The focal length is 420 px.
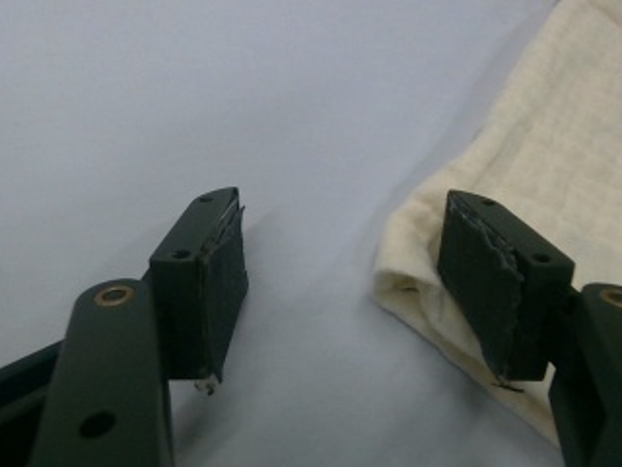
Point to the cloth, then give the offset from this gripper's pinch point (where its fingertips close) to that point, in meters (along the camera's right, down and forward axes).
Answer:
(603, 146), offset (0.099, -0.035, 0.045)

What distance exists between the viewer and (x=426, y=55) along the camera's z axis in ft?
0.559

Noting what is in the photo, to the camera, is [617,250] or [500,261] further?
[617,250]

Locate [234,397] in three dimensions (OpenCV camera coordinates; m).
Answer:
(-0.018, 0.039, 0.099)

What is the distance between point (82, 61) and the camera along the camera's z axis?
0.487ft

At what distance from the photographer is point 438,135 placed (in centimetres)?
14.9

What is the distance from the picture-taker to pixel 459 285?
97mm

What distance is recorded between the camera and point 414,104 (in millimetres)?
156

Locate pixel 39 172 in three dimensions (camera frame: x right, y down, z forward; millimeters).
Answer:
(-80, -18, 125)

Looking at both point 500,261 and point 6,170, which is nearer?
point 500,261

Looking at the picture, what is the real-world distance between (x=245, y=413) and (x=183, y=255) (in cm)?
4.5

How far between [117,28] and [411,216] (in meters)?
0.132

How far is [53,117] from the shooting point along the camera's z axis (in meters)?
0.135

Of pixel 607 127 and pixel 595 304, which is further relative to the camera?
pixel 607 127

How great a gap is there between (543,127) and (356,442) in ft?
0.426

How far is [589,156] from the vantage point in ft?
0.502

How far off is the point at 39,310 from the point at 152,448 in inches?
3.06

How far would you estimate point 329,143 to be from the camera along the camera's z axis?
142mm
